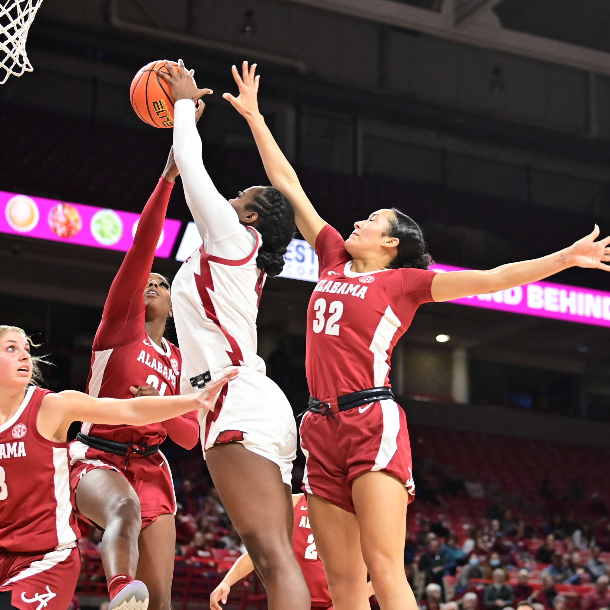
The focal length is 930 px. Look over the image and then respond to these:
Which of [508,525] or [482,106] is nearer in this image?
[508,525]

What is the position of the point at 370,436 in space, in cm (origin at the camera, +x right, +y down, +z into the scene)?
(26, 52, 367)

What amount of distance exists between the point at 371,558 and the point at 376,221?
1445mm

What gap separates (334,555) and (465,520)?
14.3 metres

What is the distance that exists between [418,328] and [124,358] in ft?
55.9

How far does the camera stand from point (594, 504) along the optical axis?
19321 millimetres

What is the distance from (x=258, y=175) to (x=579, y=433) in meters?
11.1

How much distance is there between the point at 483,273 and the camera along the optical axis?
3651mm

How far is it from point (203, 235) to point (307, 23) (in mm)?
16270

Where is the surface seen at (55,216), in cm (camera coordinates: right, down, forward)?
(-338, -120, 1265)

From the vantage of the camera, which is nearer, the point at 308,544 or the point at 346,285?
the point at 346,285

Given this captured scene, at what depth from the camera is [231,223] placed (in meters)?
3.52

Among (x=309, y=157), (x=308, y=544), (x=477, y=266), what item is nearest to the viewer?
(x=308, y=544)

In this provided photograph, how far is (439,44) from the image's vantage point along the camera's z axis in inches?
798

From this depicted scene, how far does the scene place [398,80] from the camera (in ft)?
66.0

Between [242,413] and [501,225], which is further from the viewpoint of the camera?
[501,225]

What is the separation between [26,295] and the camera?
58.2 ft

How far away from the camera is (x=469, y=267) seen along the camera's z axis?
16215 millimetres

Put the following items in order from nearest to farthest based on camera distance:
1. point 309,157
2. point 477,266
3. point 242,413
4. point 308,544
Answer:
point 242,413 < point 308,544 < point 477,266 < point 309,157

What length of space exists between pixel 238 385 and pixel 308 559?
1835 mm

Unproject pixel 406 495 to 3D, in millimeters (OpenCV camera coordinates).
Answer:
(406, 759, 3712)

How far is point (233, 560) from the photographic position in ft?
37.8

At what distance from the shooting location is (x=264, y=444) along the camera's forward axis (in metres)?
3.39
